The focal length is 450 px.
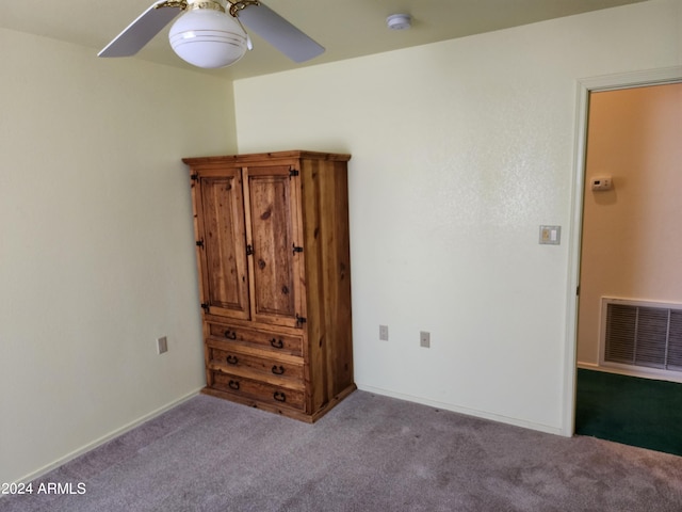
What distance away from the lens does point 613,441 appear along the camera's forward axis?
102 inches

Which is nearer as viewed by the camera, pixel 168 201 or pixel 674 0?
pixel 674 0

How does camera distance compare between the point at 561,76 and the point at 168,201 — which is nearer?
the point at 561,76

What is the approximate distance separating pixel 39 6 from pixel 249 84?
5.29 feet

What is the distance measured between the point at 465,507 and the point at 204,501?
1238mm

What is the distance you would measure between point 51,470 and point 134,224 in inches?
57.1

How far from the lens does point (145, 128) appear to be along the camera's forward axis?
114 inches

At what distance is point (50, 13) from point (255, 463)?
243 centimetres

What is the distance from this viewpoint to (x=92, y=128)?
8.55ft

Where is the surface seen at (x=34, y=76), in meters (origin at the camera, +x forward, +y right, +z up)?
(2.33, -1.58, 0.92)

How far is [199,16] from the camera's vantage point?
3.93 feet

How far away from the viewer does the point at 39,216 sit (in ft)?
7.80

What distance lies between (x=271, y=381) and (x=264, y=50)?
2108 mm

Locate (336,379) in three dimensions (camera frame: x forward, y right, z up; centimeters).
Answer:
(316, -3, -86)

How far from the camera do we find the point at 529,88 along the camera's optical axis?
2.51m

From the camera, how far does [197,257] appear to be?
10.6ft

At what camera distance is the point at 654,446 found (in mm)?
2531

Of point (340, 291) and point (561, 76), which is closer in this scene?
point (561, 76)

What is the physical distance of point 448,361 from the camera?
2.97m

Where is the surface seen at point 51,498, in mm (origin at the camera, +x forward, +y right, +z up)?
(2252, -1441, -1207)

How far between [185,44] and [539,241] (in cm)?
213
